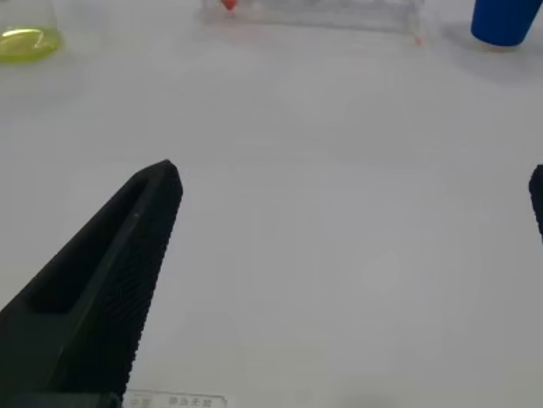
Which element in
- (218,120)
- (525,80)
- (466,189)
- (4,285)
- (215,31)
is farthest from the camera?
(215,31)

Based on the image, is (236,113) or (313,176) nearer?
(313,176)

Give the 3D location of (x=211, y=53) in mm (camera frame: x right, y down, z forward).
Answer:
(-59, -150, 458)

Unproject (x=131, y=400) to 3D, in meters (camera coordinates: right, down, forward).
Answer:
(-0.064, 0.091, 0.220)

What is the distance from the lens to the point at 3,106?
0.395 metres

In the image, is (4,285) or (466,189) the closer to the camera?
(4,285)

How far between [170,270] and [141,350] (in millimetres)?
50

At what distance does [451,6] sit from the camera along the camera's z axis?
21.45 inches

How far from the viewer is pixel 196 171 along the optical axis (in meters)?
0.334

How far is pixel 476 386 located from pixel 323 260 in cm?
10.7

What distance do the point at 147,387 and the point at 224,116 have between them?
0.227 m

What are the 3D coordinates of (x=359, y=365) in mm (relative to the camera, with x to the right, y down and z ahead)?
(45, 81, 226)

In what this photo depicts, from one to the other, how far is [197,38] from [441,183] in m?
0.304

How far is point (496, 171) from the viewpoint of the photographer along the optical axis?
32.7 centimetres

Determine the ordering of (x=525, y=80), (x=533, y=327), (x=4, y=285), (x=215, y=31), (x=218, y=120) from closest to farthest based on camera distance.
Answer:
1. (x=533, y=327)
2. (x=4, y=285)
3. (x=218, y=120)
4. (x=525, y=80)
5. (x=215, y=31)

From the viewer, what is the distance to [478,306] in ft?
0.807

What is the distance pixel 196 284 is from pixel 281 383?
0.076 m

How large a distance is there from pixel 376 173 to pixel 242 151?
103 millimetres

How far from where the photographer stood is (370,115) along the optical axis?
1.250 ft

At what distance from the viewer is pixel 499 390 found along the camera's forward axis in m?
0.213

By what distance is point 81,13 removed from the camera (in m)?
0.526

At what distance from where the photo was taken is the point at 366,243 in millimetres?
281

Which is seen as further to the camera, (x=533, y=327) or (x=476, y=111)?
(x=476, y=111)
